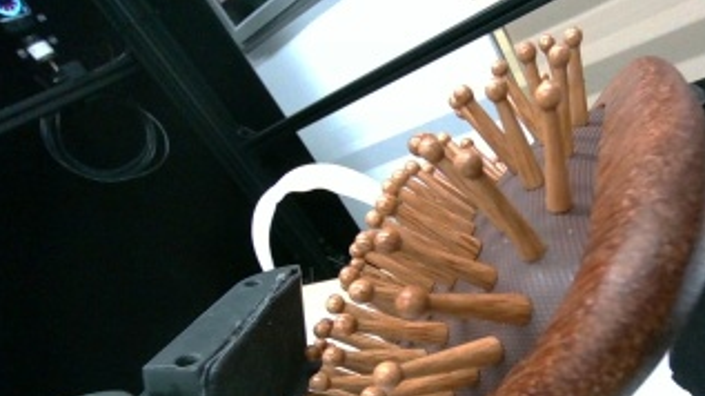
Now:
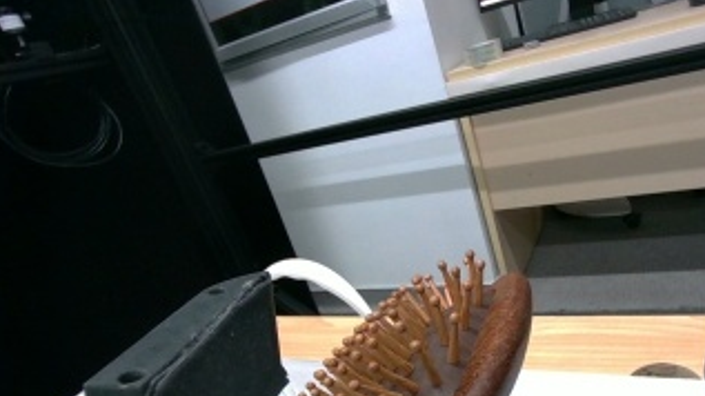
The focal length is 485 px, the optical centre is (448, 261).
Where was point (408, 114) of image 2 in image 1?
[437, 41]
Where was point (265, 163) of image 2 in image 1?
[304, 134]
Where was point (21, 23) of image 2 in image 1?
[50, 48]
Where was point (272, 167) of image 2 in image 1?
[312, 137]
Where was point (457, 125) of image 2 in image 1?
[493, 43]
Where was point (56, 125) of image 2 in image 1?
[107, 142]
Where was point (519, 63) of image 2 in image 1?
out of view
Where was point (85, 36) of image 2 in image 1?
[109, 47]
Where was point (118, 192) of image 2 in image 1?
[178, 195]
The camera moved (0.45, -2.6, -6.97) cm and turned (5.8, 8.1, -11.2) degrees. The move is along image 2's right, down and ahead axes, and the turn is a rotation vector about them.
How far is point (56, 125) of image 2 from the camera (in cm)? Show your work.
Match in image 1: (107, 142)
Lens distortion: small
With the camera's turn undone = (107, 142) rotated by (-5.8, -8.1, 11.2) degrees = (34, 106)
Parallax in x = 34 − 56 = -22 px
Pixels from centre = 34 − 448 = -414 px
Depth = (focal length × move right − pixels from centre × move ahead) ÷ parallax = (485 × 0.45 − (-414) × (-6.97)) ÷ (-22) = (218.25 − 2885.58) ÷ (-22) = -2667.33 ÷ (-22) = 121.2 cm
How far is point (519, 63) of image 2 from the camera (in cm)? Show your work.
Match in image 1: out of view, so can't triangulate
Depth ≈ 115.7 cm
